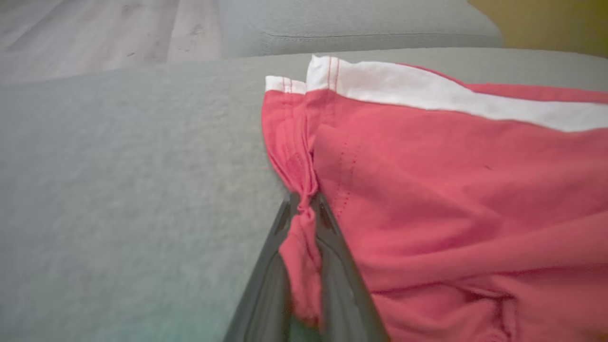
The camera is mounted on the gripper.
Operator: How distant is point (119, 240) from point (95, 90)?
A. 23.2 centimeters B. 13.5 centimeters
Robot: B
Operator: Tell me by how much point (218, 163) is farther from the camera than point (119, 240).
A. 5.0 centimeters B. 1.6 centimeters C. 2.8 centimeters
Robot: C
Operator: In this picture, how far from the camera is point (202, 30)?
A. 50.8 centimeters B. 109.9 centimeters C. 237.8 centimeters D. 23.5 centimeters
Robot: B
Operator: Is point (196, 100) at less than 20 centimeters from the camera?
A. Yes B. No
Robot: A
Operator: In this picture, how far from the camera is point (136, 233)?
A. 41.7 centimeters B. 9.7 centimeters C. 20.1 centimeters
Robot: B
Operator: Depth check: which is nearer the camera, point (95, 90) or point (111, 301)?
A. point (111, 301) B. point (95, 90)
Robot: A
